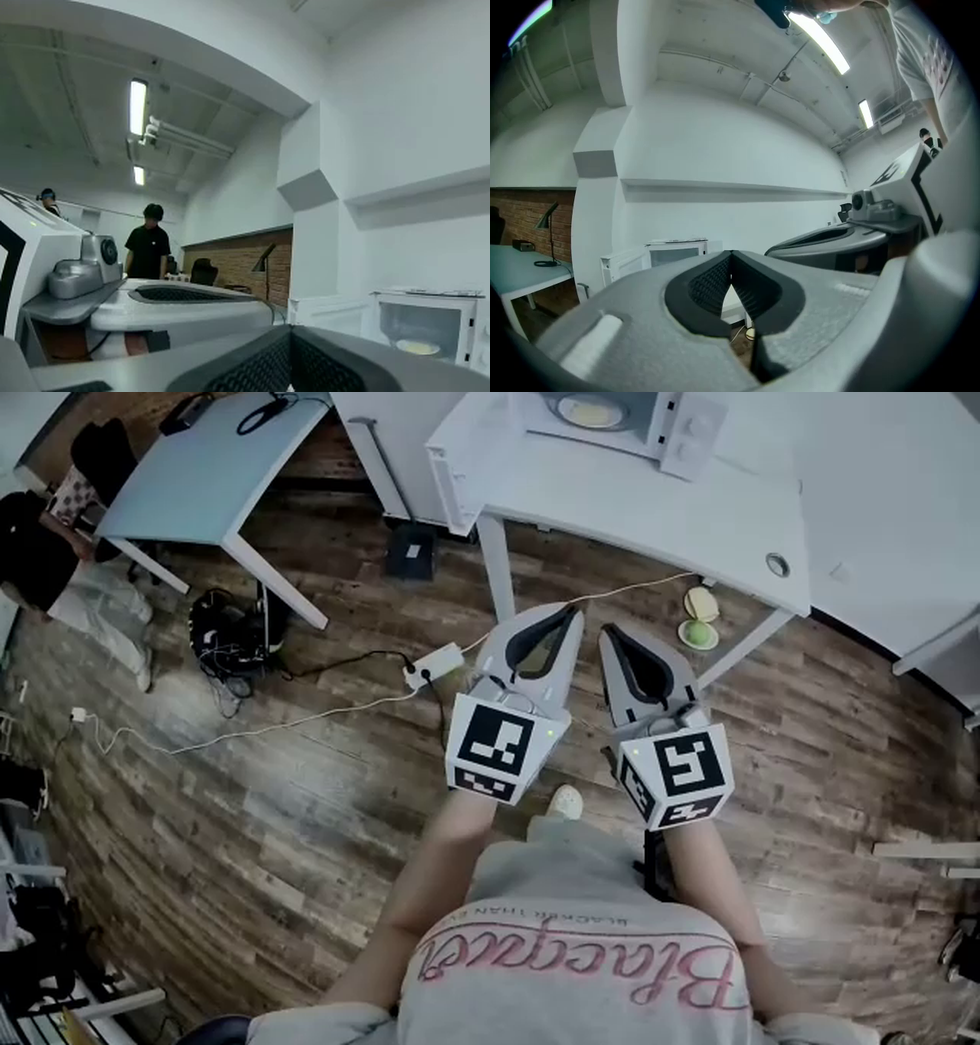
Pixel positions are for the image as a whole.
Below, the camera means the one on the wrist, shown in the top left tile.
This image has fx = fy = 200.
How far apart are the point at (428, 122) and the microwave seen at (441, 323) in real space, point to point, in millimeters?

~907 mm

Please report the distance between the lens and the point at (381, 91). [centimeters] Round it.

Looks like 99 cm.

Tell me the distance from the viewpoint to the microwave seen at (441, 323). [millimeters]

443 mm from the camera.

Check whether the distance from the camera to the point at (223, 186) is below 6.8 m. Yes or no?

Yes.

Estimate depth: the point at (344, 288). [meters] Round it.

Its depth is about 0.89 m.

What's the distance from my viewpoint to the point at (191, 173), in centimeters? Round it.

Maybe 499 cm.

